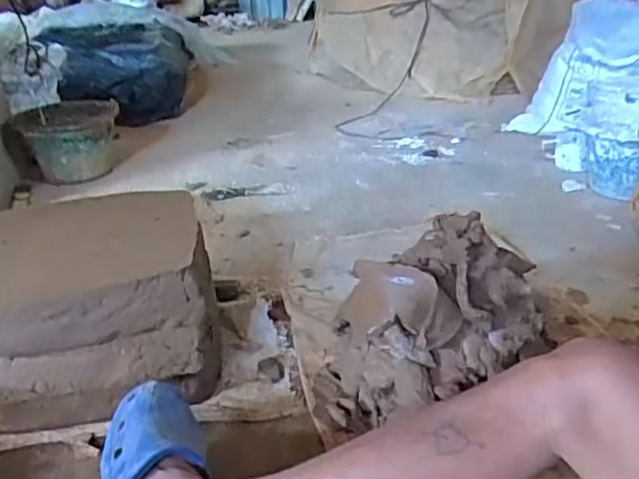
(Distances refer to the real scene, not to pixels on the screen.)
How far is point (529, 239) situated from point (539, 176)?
0.338 m

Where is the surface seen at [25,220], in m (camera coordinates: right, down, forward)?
(-0.368, -0.024, 0.797)

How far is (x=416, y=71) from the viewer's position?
7.099ft

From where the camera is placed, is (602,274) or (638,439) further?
(602,274)

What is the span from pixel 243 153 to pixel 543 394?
124.4cm

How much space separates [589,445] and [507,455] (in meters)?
0.067

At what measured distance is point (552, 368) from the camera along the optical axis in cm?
56.6

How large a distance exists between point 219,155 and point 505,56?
970mm

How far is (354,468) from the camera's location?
53.8 cm

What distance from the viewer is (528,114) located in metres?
1.651

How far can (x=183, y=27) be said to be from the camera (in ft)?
8.838

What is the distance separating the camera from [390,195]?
1367 millimetres

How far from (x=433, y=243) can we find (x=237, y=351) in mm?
344

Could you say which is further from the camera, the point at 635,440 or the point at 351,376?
the point at 351,376

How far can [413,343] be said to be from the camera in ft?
2.344

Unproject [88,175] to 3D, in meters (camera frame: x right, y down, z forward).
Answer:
(-0.551, -0.152, 1.513)

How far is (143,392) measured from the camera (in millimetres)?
695

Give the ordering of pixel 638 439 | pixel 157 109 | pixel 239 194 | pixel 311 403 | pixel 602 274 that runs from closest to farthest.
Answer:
pixel 638 439, pixel 311 403, pixel 602 274, pixel 239 194, pixel 157 109

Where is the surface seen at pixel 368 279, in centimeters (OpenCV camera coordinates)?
(6.0, 4.9, 76.8)

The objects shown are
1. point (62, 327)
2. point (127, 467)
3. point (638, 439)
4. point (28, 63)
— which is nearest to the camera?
point (638, 439)

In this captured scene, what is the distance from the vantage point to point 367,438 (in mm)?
568

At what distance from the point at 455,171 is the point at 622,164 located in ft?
1.211
